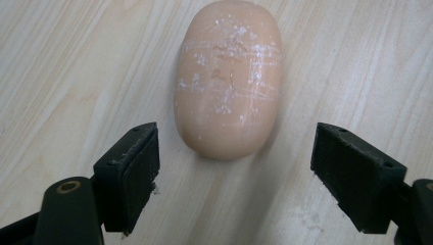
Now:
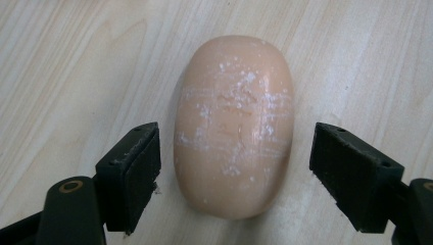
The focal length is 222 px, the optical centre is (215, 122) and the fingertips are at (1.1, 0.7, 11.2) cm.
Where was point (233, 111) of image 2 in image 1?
[226, 59]
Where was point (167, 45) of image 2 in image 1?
[173, 14]
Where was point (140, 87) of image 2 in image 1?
[147, 50]
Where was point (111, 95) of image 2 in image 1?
[122, 57]
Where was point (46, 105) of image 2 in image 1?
[65, 66]
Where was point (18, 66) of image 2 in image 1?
[43, 33]
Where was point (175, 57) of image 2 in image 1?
[178, 25]
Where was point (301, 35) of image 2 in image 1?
[293, 4]
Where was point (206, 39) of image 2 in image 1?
[206, 4]
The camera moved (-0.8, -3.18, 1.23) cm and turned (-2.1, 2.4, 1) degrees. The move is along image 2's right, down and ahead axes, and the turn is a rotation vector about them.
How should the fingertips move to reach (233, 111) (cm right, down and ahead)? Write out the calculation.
Match in image 1: (226, 59)
Lens distortion: small
With the camera's turn undone = (226, 59) rotated by (2.1, -2.4, -1) degrees = (216, 50)
Disparity in y = 50 - 111 = -61 px
Pixels from centre = 50 - 122 = -72 px
Depth = (focal length × move down - pixels from centre × move ahead) / disparity = (222 × (-3.18) - (-72) × 1.23) / (-61) = (-705.96 - (-88.56)) / (-61) = -617.4 / (-61) = 10.1 cm
Right of the camera = (x - centre x) × depth / focal length = (233 - 215) × 10.1 / 222 = 0.8 cm
Down from the camera = (y - centre y) × depth / focal length = (111 - 122) × 10.1 / 222 = -0.5 cm
From the fingertips = (right, down, depth) - fingertips = (0.8, -0.5, 10.1) - (1.1, 0.7, 11.2) = (-0.3, -1.2, -1.1) cm
Would the fingertips close on that exact spot? maybe
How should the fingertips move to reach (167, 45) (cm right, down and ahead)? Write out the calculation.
Match in image 1: (173, 14)
Lens distortion: small
With the camera's turn undone = (173, 14) rotated by (2.1, -2.4, -1) degrees = (160, 4)
Disparity in y = 4 - 45 = -41 px
Pixels from centre = 4 - 122 = -118 px
Depth = (focal length × move down - pixels from centre × move ahead) / disparity = (222 × (-3.18) - (-118) × 1.23) / (-41) = (-705.96 - (-145.14)) / (-41) = -560.82 / (-41) = 13.7 cm
Right of the camera = (x - centre x) × depth / focal length = (167 - 215) × 13.7 / 222 = -3.0 cm
Down from the camera = (y - centre y) × depth / focal length = (45 - 122) × 13.7 / 222 = -4.8 cm
From the fingertips = (right, down, depth) - fingertips = (-3.0, -4.8, 13.7) - (1.1, 0.7, 11.2) = (-4.1, -5.5, 2.5) cm
Would the fingertips close on that exact spot? no
